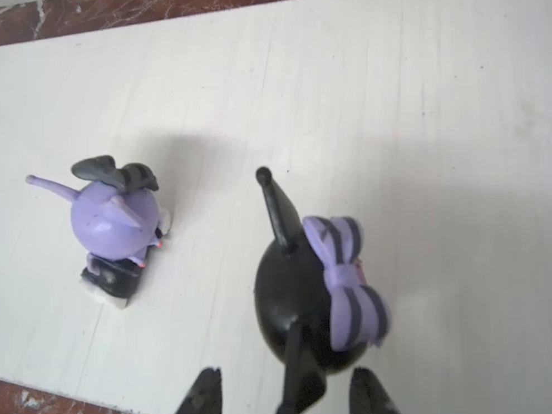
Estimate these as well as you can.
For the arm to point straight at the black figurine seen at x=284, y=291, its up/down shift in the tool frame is 2 cm up.
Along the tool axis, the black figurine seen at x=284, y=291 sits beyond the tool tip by 1 cm.
